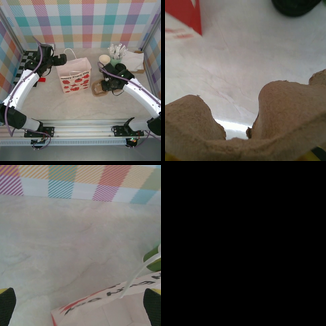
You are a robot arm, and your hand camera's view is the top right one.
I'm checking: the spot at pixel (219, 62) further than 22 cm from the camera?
Yes
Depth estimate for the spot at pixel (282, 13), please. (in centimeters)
Approximately 25.8 cm
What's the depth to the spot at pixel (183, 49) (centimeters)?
Approximately 27.2 cm
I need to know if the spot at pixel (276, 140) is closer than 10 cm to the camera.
Yes
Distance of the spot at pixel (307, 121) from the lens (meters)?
Approximately 0.062 m
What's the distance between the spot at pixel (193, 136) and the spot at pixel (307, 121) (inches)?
Approximately 2.1 in
